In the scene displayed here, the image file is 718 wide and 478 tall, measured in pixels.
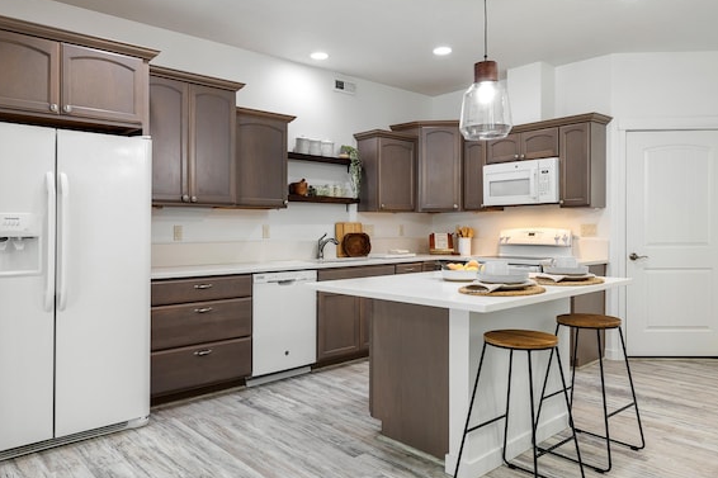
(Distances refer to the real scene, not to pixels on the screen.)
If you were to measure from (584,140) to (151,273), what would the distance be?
3.69 metres

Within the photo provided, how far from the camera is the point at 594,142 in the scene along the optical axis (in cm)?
468

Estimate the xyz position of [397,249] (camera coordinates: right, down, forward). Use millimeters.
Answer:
(423, 110, 5833)

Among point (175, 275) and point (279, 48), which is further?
point (279, 48)

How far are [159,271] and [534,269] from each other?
2.99 meters

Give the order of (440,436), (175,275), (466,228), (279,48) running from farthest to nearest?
1. (466,228)
2. (279,48)
3. (175,275)
4. (440,436)

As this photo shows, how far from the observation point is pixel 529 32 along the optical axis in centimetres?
427

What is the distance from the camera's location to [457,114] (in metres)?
5.99

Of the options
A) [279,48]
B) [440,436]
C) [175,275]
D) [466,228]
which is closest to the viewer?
[440,436]

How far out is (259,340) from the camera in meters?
3.95

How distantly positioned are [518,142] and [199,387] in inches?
140

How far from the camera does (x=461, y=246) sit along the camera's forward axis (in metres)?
5.80

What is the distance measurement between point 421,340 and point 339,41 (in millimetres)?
2773

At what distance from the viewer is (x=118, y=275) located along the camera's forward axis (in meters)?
3.01

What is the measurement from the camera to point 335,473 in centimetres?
257

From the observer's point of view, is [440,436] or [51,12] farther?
[51,12]

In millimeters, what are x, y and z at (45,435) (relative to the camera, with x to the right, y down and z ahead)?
(-1650, 1033, 2787)

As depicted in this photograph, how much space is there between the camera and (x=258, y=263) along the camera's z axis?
4.52m

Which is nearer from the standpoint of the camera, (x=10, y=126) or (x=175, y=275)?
(x=10, y=126)

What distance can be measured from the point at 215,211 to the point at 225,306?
93cm

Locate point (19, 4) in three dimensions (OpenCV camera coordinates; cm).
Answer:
(-222, -154, 343)

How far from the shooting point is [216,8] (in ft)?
12.1

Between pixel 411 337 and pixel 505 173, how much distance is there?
2.86 m
